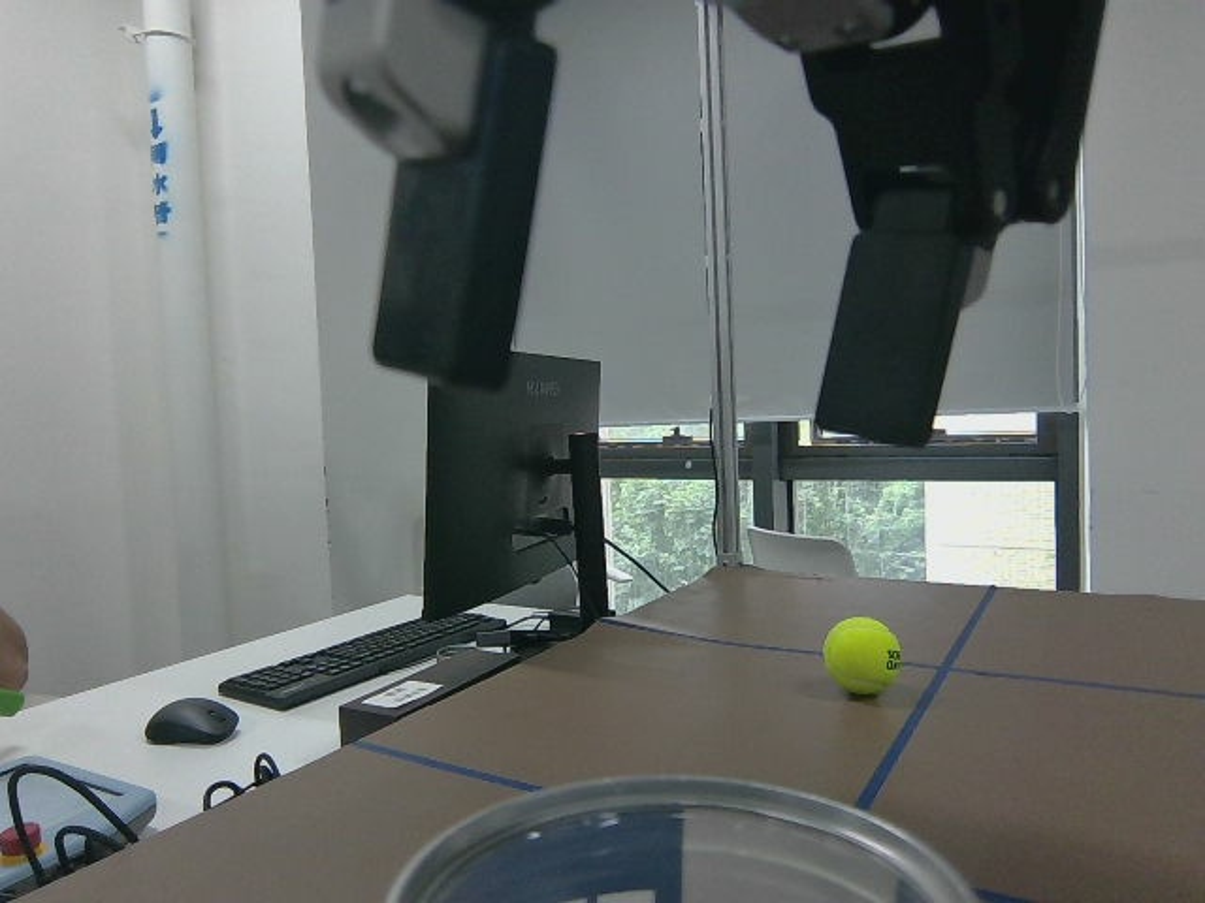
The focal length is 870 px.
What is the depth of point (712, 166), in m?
1.351
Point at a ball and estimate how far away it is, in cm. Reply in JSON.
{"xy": [863, 663], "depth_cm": 77.4}
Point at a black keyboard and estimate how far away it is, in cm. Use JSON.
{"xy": [287, 685], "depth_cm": 114.9}
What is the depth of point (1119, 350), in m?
2.117
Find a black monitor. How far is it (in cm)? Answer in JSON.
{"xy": [513, 452], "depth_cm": 114.3}
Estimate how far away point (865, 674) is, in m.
0.773
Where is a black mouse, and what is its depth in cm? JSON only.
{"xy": [194, 719], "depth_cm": 101.7}
